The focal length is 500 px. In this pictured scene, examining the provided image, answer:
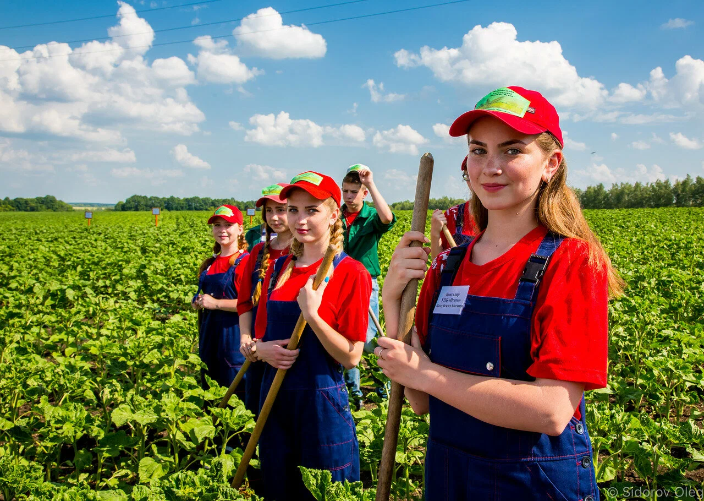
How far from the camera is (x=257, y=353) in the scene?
2.65m

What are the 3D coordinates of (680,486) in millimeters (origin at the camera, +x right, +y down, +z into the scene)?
(1653, 1187, 2508)

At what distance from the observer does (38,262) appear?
1227 centimetres

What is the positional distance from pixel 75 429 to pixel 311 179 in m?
1.95

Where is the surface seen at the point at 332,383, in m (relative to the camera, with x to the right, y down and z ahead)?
(-0.10, 0.67, 2.52)

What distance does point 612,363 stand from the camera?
17.0ft

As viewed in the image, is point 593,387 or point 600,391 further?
point 600,391

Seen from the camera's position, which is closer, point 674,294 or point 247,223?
point 674,294

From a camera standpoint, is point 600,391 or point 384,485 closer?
point 384,485

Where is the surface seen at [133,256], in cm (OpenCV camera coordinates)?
(-594, 16, 1355)

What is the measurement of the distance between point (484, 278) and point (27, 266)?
12.9m

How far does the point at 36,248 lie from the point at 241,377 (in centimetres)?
1520

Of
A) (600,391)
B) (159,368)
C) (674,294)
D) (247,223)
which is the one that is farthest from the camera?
(247,223)

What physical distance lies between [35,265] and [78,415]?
10830 millimetres

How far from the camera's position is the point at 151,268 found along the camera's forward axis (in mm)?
10430

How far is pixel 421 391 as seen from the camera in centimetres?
161

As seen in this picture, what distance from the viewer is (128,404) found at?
2955 millimetres

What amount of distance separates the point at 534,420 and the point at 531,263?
40cm

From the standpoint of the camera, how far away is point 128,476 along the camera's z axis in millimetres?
3648

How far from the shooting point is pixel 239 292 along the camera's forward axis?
3.63m

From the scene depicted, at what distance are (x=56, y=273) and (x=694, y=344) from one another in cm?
1184

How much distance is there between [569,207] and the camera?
57.4 inches

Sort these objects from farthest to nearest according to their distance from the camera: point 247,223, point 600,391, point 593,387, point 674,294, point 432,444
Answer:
point 247,223, point 674,294, point 600,391, point 432,444, point 593,387
